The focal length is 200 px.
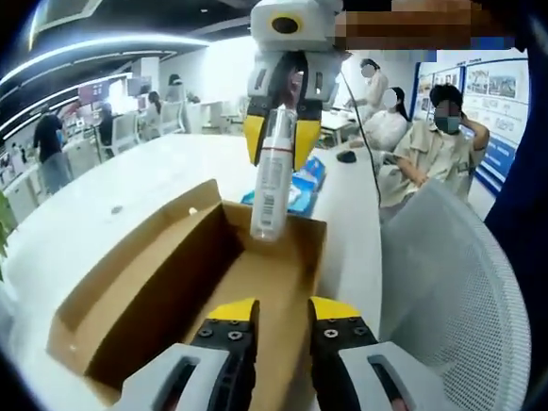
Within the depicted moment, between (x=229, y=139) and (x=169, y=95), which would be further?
(x=169, y=95)

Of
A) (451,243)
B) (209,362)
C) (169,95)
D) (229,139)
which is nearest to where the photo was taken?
(209,362)

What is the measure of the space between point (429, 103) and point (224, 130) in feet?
14.16

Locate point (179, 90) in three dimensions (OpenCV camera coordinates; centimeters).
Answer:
(-167.9, -201.3, 279.8)

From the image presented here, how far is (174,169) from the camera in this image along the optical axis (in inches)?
23.93

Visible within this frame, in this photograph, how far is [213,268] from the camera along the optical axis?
0.898 feet

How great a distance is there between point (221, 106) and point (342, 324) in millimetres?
5011

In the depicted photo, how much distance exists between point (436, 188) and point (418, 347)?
272 millimetres

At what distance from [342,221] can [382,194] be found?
2.535 feet

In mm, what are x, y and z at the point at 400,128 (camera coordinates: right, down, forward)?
(1110, -697, 1416)

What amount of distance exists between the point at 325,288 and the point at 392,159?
44.36 inches

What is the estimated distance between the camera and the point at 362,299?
243 mm

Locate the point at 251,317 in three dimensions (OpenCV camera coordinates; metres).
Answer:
(-0.012, 0.057, 0.091)

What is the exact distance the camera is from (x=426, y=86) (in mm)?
2298

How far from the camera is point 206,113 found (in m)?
4.26

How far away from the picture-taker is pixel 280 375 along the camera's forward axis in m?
0.16

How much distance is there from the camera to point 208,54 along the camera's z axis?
415.2cm

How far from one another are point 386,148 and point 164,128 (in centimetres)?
294.3

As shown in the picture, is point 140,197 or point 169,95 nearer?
point 140,197

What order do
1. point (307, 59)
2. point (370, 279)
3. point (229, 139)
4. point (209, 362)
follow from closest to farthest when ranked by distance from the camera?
point (209, 362) < point (307, 59) < point (370, 279) < point (229, 139)

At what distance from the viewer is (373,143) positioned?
5.269 ft

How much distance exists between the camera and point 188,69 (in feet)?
14.44

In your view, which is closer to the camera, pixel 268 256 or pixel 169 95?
pixel 268 256
